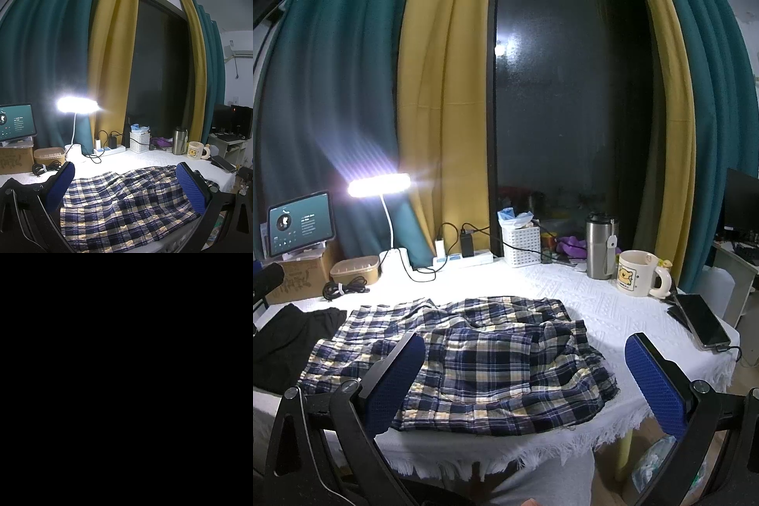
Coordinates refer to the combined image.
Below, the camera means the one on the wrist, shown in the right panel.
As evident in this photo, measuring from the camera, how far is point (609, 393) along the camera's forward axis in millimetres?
233

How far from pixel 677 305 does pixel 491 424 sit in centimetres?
42.4

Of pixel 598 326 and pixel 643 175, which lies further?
pixel 643 175

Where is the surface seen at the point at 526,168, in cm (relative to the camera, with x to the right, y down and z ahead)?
(6.3, -27.5, 74.7)

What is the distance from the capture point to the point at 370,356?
0.29 m

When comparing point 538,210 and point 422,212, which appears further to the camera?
point 538,210

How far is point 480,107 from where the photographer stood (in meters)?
0.57

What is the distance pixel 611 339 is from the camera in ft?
1.22

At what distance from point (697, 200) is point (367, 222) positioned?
1153mm

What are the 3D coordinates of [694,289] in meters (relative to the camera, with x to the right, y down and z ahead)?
(0.844, 0.155, 0.825)

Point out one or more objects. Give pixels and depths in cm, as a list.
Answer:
- white-clothed counter (610, 312): 44.8 cm

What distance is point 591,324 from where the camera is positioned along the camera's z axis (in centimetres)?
41.8

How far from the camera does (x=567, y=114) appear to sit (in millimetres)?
707

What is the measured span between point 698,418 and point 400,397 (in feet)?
0.36

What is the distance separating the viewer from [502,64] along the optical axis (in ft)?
2.00

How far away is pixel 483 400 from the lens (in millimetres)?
267

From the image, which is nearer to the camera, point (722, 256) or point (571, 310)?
point (571, 310)

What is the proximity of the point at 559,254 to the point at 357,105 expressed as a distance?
31.03 inches
